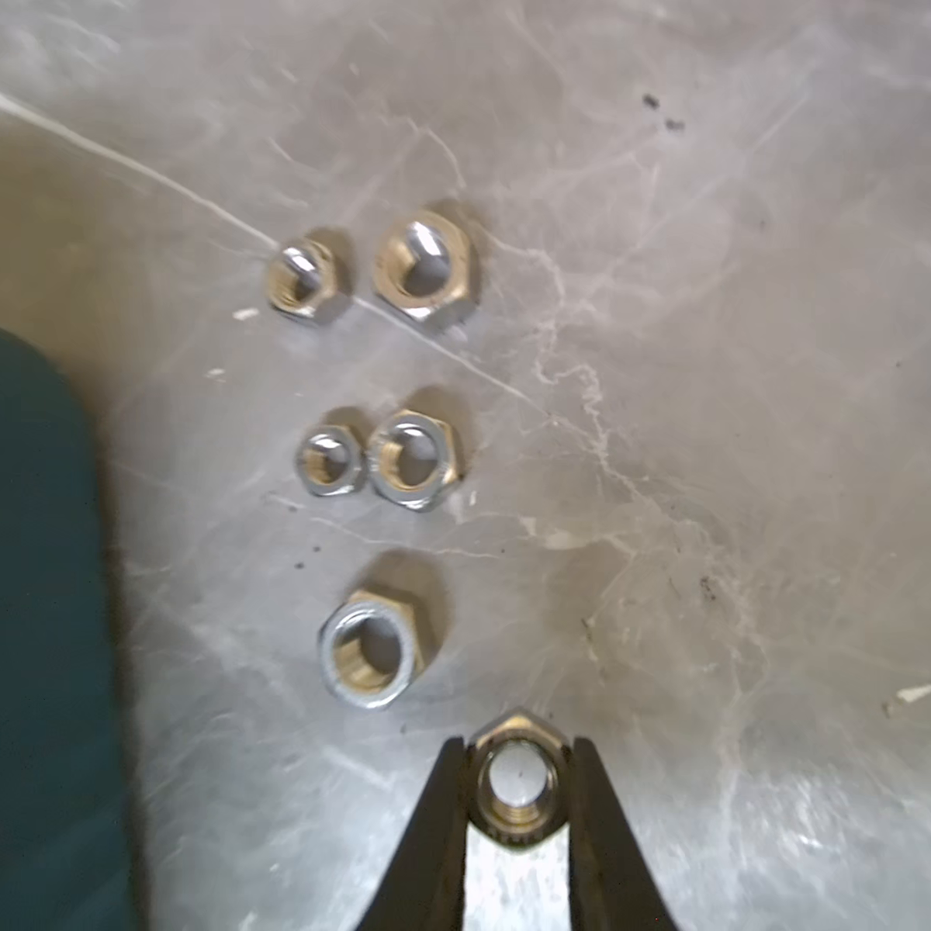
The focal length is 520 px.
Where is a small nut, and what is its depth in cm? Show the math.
Pixel: (371, 654)
Edges: (330, 690), (413, 607)
Size in the image = sqrt((413 - 330)^2 + (690 - 607)^2) = 117 px
Actual size: about 2.7 cm
Depth = focal length * actual size / size in the image = 520 * 2.7 / 117 = 12.0 cm
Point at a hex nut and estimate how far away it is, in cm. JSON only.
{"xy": [516, 825], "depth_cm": 8.9}
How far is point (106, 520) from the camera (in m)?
0.146
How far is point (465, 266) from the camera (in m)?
0.127
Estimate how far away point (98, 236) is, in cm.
15.4
